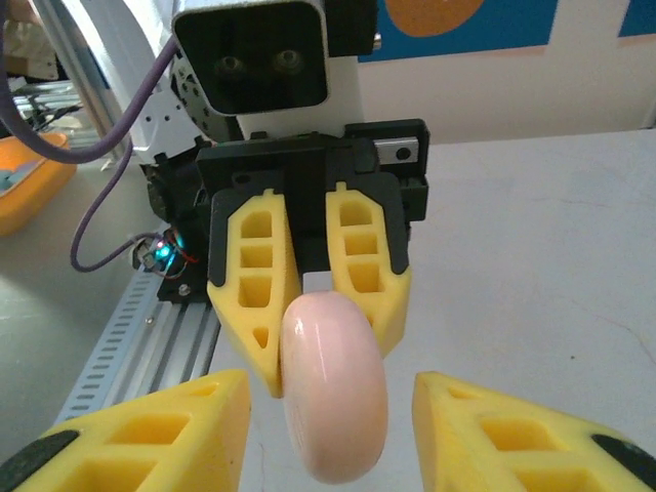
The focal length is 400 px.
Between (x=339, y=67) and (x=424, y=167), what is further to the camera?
(x=424, y=167)

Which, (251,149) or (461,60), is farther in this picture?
(461,60)

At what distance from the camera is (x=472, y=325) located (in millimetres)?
404

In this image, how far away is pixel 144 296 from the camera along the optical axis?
48.2cm

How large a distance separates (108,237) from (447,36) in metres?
0.617

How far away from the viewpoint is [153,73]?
0.150 metres

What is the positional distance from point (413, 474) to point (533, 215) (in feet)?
1.213

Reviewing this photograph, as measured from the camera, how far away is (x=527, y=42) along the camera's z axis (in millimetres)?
656

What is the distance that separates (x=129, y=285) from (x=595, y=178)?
655 mm

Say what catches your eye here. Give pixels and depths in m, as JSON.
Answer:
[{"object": "case", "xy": [333, 405], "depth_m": 0.082}]

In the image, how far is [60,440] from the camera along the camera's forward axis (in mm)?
62

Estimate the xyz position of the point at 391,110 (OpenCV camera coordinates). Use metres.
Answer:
(0.121, -0.246, 0.734)

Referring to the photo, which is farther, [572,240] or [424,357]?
[572,240]

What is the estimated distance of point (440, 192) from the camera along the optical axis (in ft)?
1.923

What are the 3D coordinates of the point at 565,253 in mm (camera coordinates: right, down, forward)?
(282, 11, 467)

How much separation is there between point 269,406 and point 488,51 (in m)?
0.646

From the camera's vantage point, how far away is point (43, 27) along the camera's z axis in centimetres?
57.0

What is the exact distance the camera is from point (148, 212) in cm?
62.1
